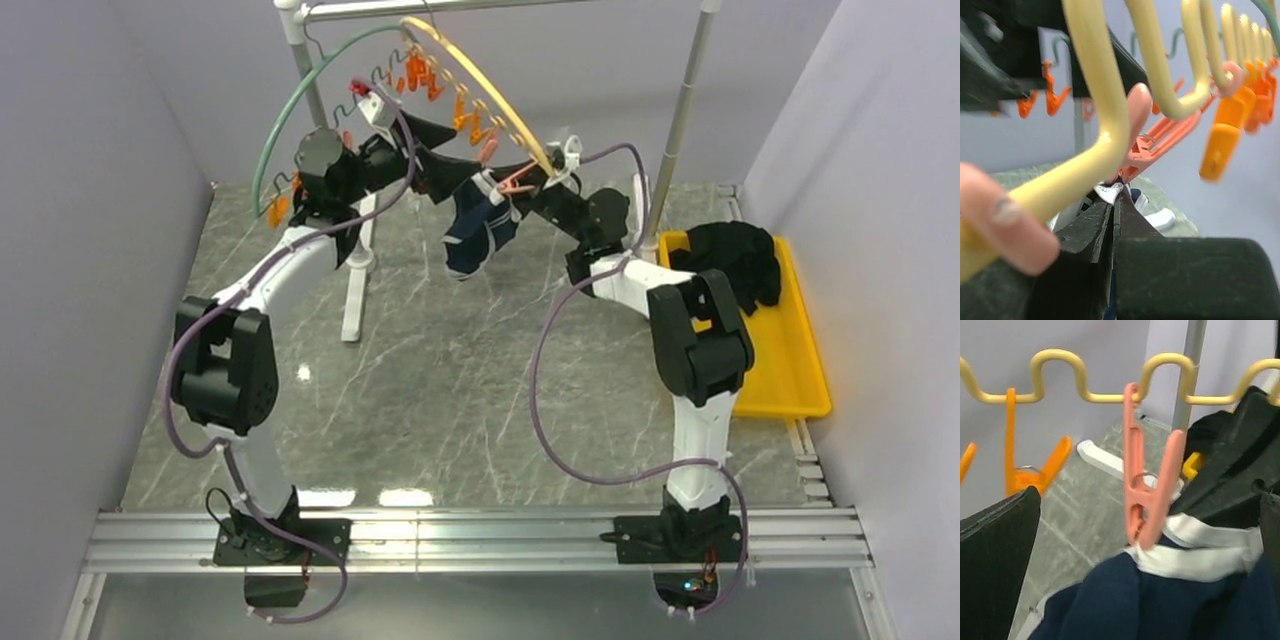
Operator: Report fingertip-to-small navy-blue briefs at (1166, 623) range. Roughly is fine.
Robot: 7 cm
